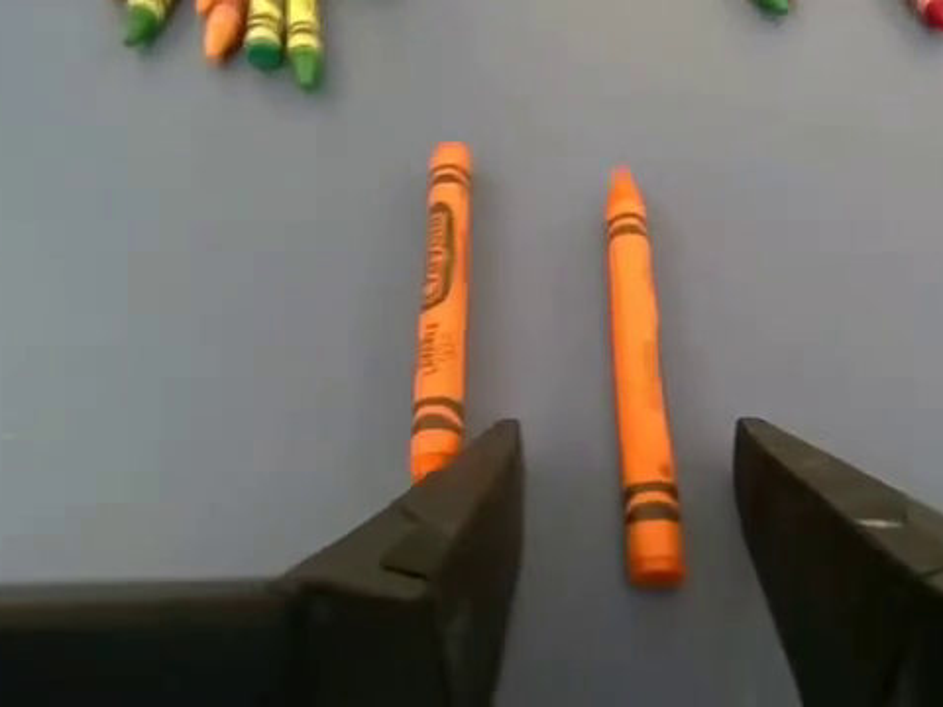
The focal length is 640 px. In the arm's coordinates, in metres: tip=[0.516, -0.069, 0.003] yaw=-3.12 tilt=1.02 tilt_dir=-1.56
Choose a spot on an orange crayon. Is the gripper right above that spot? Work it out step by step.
Orange crayon: at (653, 501)
Going straight down, the gripper lands at: (626, 462)
Gap right in the image ≈ 0.004 m
Gap up in the image ≈ -0.008 m
Image right, in the arm's axes = (cos(yaw), sin(yaw)) = (cos(-3.12), sin(-3.12)) = (-1.000, -0.022)
Image up, in the arm's axes = (-sin(yaw), cos(yaw)) = (0.022, -1.000)
Move = gap right · image right + gap up · image up = 0.004 · (-1.000, -0.022) + (-0.008) · (0.022, -1.000) = (-0.004, 0.008) m
Target = tip + move = (0.516, -0.069) + (-0.004, 0.008) = (0.512, -0.061) m
Distance to move = √((-0.004)² + 0.008²) = 0.009 m
Lined up (within 0.02 m)? 0.009 < 0.02, so yes
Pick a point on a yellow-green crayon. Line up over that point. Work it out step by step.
Yellow-green crayon: at (313, 57)
Going straight down, the gripper lands at: (626, 462)
Gap right in the image ≈ -0.079 m
Gap up in the image ≈ 0.116 m
Image right, in the arm's axes = (cos(yaw), sin(yaw)) = (cos(-3.12), sin(-3.12)) = (-1.000, -0.022)
Image up, in the arm's axes = (-sin(yaw), cos(yaw)) = (0.022, -1.000)
Move = gap right · image right + gap up · image up = -0.079 · (-1.000, -0.022) + 0.116 · (0.022, -1.000) = (0.082, -0.114) m
Target = tip + move = (0.516, -0.069) + (0.082, -0.114) = (0.598, -0.183) m
Distance to move = √(0.082² + (-0.114)²) = 0.140 m
Lined up before moving (within 0.02 m)? 0.140 ≥ 0.02, so no
